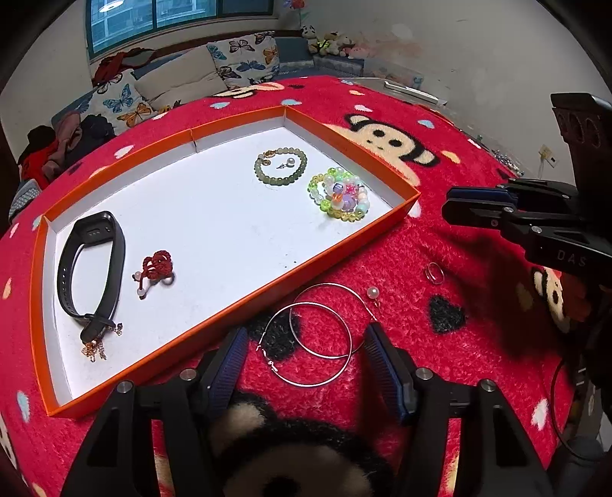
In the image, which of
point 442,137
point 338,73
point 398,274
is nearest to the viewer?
point 398,274

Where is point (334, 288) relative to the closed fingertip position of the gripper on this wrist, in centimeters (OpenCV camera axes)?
(1.7, -2.1, 1.5)

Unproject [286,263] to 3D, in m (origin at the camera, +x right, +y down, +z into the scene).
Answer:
(-0.013, -0.001, 0.148)

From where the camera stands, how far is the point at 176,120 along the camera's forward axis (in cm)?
25.8

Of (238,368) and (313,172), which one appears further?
(313,172)

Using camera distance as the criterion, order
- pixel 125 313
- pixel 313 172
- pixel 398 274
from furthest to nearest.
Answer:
pixel 313 172 → pixel 398 274 → pixel 125 313

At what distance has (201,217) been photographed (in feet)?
0.53

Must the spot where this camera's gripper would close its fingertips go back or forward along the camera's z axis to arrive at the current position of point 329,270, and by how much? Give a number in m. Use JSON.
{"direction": "forward", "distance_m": 0.021}

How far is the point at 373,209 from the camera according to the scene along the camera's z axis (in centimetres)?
18.5

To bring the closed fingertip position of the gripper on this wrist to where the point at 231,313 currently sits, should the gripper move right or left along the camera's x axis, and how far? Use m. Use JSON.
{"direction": "left", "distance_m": 0.034}

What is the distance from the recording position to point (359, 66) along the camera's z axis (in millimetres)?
1349

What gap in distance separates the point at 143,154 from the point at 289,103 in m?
0.23

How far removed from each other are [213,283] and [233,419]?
7.9cm

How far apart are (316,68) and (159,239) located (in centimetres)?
232.7

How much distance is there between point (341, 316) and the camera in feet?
0.45

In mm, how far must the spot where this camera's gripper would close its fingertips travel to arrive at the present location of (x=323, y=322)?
10

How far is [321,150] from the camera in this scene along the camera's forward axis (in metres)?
0.22

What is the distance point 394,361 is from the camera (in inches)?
3.31

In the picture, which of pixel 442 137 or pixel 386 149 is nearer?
pixel 386 149

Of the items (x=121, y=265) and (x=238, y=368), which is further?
(x=121, y=265)

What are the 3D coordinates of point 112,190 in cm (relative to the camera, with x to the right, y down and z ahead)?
(-19.0, -7.3, 16.2)

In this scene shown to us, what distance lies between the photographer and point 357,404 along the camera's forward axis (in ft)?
0.35

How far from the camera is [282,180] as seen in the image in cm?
18.6

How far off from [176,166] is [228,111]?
149 millimetres

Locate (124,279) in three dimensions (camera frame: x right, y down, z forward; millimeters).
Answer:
(-125, 9, 126)

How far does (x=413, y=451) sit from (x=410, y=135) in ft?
1.16

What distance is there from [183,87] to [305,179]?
5.283 ft
